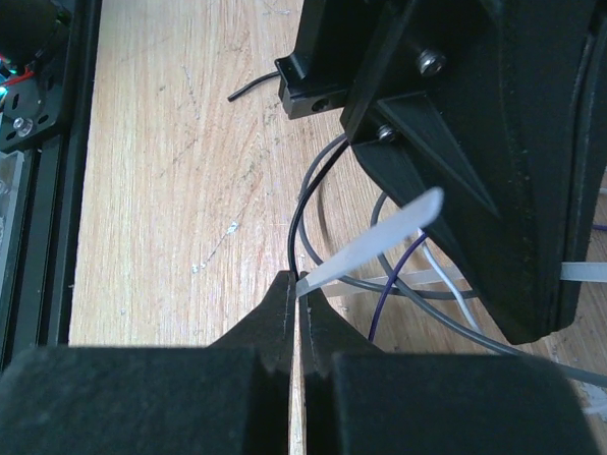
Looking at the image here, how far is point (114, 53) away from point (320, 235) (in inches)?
9.49

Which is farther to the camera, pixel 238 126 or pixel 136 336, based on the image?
pixel 238 126

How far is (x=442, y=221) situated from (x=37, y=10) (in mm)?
349

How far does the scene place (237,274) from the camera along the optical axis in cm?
19.9

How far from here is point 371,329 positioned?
0.162 metres

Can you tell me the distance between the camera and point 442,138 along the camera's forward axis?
0.106 metres

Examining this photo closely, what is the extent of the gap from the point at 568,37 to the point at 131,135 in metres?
0.257

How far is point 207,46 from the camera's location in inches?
10.57

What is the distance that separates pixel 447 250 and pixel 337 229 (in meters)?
0.071

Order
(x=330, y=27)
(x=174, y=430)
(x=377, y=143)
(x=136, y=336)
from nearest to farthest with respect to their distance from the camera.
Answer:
(x=174, y=430), (x=330, y=27), (x=377, y=143), (x=136, y=336)

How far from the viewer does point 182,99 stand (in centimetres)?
26.0

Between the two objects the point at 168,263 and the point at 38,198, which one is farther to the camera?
the point at 38,198

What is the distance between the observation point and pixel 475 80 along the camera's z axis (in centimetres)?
9.2

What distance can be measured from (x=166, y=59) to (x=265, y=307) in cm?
24.0

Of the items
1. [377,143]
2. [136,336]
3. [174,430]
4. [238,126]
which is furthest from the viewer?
[238,126]

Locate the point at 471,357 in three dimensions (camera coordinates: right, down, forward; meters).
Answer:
(0.014, 0.011, 0.032)

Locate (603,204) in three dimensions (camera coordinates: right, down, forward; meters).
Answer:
(0.111, -0.009, 0.145)

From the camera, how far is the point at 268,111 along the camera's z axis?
0.227 m

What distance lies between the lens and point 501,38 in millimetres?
71

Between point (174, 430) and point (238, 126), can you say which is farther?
point (238, 126)

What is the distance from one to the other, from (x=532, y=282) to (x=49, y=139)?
0.333m

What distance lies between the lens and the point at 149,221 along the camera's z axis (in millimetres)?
236

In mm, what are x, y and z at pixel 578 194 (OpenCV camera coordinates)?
(63, -7, 90)
